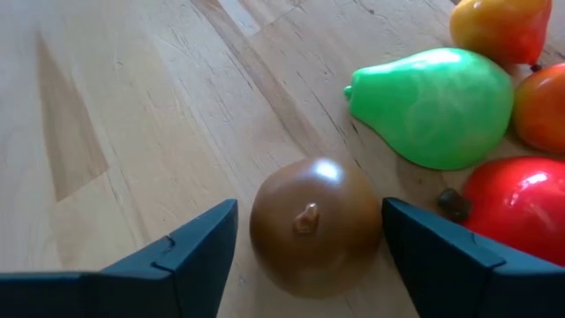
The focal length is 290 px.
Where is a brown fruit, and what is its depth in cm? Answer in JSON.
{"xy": [315, 223], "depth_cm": 8.7}
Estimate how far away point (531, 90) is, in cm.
9.7
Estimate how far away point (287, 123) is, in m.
0.129
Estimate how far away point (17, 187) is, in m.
0.148
